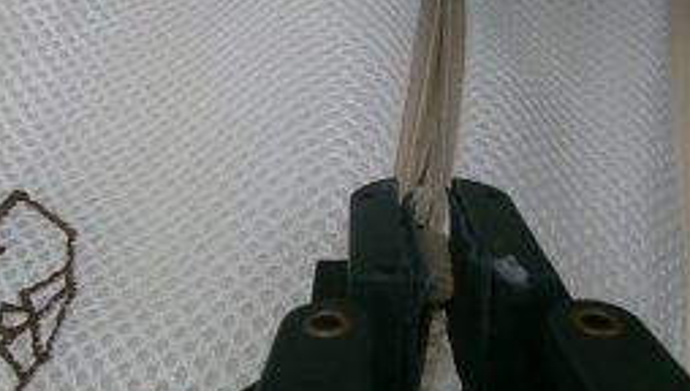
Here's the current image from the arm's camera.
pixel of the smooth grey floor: not found
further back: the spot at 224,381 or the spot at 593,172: spot at 593,172
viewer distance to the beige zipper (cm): 16.2
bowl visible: no
